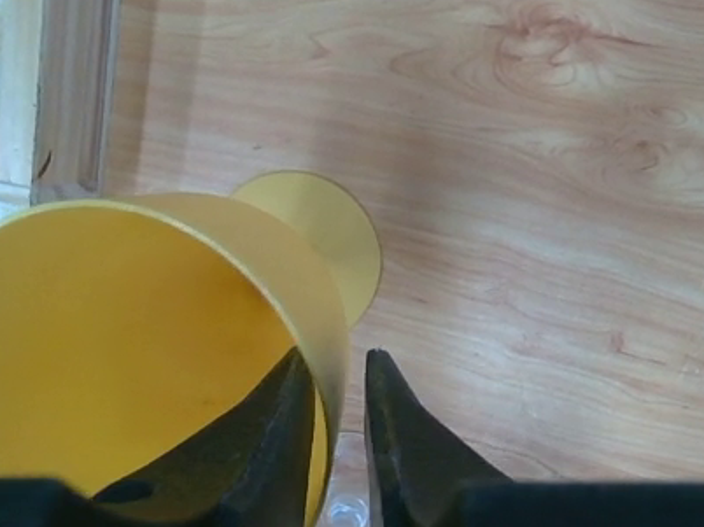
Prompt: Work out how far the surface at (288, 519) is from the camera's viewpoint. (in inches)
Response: 3.9

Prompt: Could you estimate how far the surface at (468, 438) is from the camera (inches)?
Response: 11.5

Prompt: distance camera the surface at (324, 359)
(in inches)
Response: 5.2

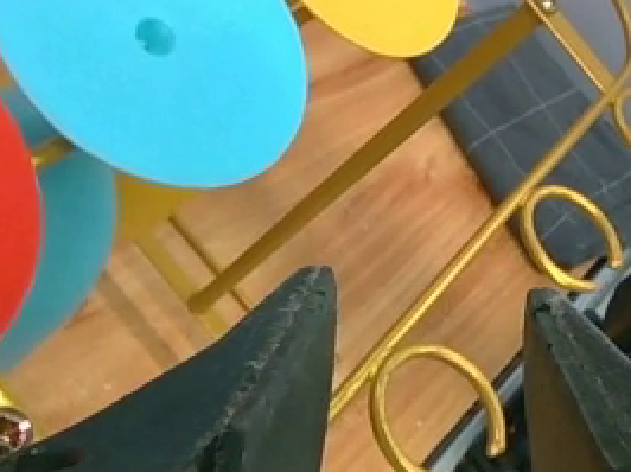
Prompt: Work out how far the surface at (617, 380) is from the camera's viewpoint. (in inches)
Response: 3.9

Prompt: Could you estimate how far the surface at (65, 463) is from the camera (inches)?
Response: 3.0

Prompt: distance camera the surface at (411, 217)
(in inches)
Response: 27.8

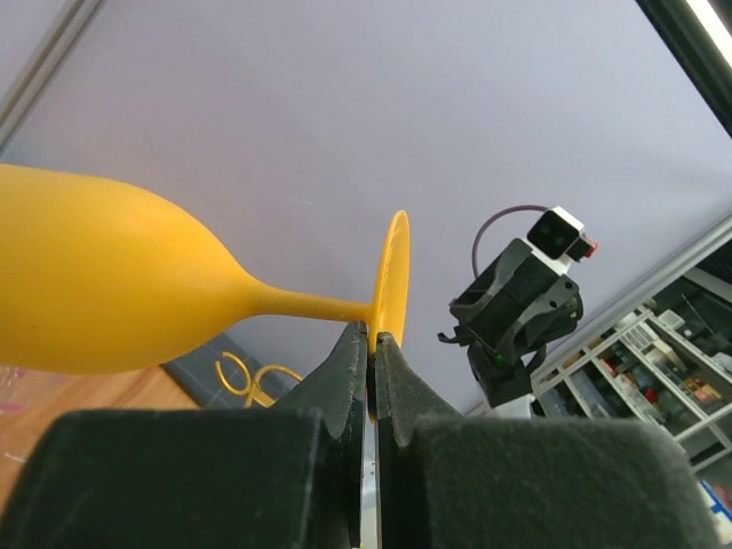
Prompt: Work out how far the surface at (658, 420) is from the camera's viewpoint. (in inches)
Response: 168.1

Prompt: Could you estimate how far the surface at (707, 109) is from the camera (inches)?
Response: 28.9

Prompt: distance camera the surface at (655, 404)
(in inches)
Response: 174.4

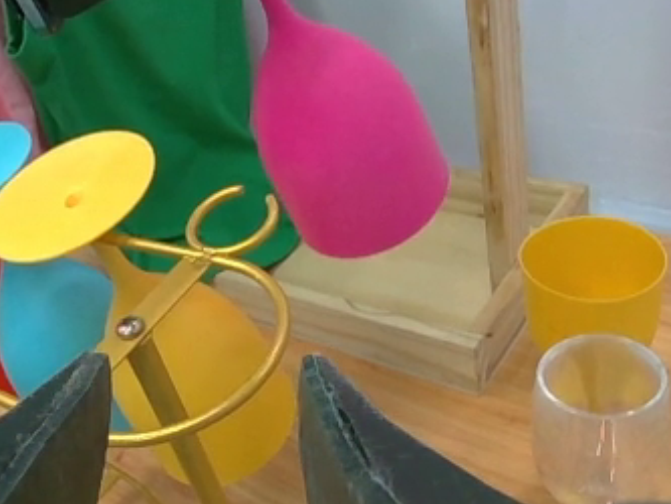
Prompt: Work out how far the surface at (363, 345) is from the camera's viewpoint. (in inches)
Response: 26.7

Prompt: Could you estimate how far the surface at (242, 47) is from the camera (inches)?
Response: 33.3

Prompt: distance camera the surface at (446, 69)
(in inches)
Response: 32.5

